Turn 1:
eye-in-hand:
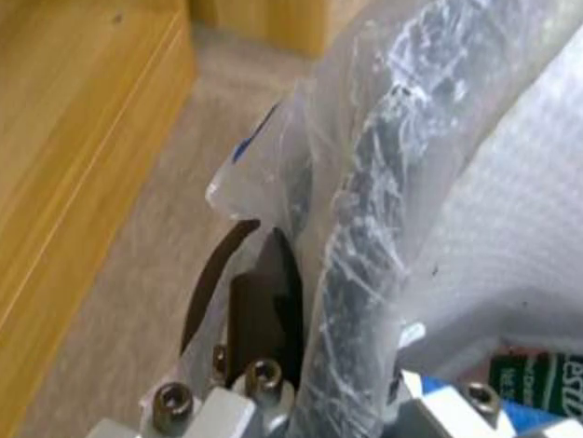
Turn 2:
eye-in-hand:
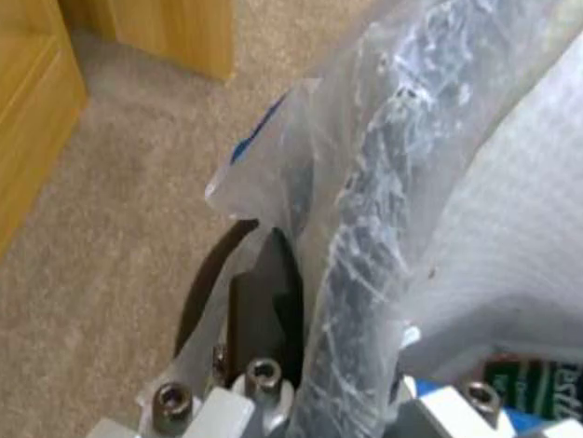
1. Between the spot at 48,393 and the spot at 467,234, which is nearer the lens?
The spot at 467,234, by the look of it.
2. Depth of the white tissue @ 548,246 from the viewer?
It's roughly 12.6 cm from the lens.
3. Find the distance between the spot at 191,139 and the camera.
53.1 cm or so.
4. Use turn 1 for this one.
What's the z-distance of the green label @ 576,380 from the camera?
The depth is 15.7 cm.
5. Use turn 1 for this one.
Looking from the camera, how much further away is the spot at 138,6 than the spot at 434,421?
44.9 cm, approximately.
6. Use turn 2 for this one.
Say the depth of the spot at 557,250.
It's 12.6 cm away.
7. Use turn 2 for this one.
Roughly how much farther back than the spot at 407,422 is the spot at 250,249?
Around 4.8 cm deeper.
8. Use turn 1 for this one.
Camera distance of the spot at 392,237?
The spot at 392,237 sits about 8.9 cm away.
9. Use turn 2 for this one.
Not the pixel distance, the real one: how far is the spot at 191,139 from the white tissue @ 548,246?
Close to 45.1 cm.
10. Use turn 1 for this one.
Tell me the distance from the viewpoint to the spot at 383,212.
It's about 8.9 cm away.
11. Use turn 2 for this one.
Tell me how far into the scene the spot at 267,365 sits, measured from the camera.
Roughly 10.4 cm.
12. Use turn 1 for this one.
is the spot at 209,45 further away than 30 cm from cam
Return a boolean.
true
